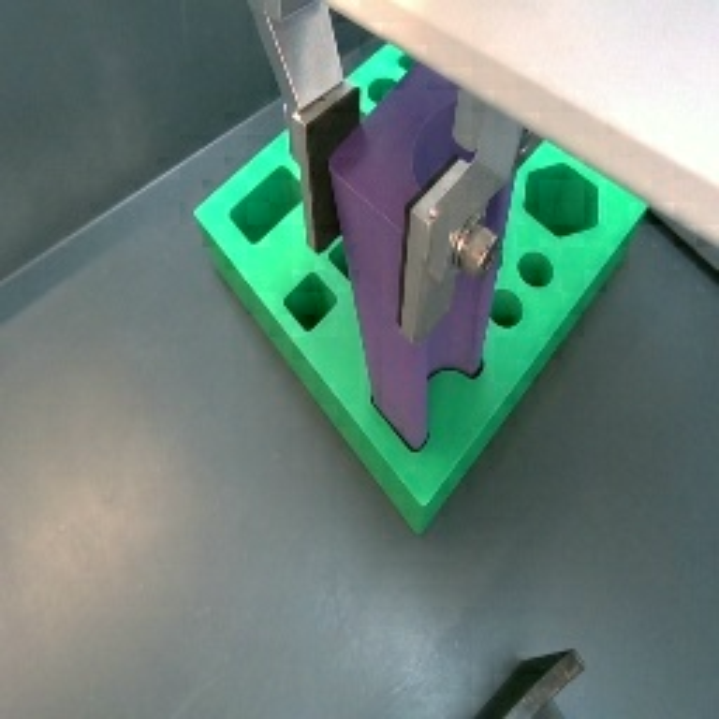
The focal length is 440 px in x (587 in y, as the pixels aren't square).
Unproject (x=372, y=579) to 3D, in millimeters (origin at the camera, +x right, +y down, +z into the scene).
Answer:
(13, 100, 265)

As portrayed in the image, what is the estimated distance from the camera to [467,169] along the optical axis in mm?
124

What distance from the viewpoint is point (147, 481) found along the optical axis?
0.980ft

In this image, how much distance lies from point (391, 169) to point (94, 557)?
0.271 meters

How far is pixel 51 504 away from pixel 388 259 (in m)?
0.285

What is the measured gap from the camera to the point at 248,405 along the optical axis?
31.5 cm

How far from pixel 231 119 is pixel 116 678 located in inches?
14.19

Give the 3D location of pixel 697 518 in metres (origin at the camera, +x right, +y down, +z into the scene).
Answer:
(0.210, 0.072, 0.263)

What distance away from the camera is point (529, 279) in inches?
11.95

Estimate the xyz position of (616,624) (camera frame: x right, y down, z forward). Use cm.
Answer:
(15.0, 11.3, 24.6)

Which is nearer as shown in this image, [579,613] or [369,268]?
[369,268]

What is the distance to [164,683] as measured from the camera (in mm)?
252

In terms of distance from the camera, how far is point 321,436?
0.991ft

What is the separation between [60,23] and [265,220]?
0.185 meters

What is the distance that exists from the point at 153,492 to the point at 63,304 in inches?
6.41

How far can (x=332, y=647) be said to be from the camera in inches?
9.95

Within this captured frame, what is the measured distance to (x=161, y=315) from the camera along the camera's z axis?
13.82 inches

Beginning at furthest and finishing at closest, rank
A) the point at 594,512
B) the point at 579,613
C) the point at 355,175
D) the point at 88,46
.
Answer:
1. the point at 88,46
2. the point at 594,512
3. the point at 579,613
4. the point at 355,175

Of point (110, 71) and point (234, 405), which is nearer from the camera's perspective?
point (234, 405)

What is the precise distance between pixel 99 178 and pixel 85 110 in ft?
0.143

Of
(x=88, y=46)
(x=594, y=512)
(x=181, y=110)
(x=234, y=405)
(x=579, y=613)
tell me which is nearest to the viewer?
(x=579, y=613)

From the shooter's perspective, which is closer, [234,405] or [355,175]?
[355,175]

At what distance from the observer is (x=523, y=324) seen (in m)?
0.266
